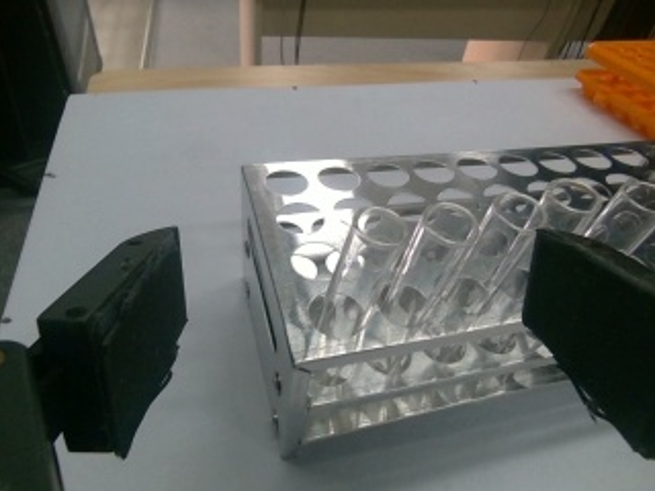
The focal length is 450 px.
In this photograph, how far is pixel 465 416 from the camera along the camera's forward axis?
0.201 metres

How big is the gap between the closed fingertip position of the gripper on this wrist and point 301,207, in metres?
0.071

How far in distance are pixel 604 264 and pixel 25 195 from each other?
1.531 m

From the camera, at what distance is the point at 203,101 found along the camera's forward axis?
0.391 m

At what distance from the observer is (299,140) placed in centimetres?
35.7

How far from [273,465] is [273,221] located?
9.7cm

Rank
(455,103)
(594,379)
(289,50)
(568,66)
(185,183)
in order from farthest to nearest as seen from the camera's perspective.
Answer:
(289,50)
(568,66)
(455,103)
(185,183)
(594,379)

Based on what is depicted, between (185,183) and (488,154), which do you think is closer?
(488,154)

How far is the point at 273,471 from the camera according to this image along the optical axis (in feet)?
0.570

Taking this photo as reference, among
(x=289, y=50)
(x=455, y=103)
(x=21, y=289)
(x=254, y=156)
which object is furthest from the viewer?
(x=289, y=50)

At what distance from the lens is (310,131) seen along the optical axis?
14.56 inches

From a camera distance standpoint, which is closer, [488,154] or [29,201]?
[488,154]

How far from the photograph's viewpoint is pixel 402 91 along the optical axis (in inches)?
17.55

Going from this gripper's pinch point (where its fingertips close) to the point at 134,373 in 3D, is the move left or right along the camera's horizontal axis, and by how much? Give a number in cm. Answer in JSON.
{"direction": "left", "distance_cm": 3.7}

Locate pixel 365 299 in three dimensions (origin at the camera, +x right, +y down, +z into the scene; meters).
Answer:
(0.012, 0.018, 0.148)

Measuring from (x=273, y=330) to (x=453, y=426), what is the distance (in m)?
0.094

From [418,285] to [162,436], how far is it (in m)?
0.120

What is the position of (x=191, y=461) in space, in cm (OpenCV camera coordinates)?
(-5.4, 8.5, 17.2)

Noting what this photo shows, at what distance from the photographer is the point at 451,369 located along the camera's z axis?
16.5 centimetres

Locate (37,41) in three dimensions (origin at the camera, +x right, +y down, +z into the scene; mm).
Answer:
(-781, -550, 1156)

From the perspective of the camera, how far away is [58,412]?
0.212ft

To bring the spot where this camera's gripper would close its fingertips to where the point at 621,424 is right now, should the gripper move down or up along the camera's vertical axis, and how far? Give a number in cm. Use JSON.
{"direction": "down", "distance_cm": 2.8}

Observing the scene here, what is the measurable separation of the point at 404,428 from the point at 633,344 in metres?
0.135

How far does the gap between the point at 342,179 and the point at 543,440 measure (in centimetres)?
14.4

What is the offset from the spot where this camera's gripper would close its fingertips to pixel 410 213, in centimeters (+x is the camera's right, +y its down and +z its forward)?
(2.9, -1.5, 7.1)

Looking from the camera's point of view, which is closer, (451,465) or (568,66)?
(451,465)

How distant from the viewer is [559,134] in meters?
0.413
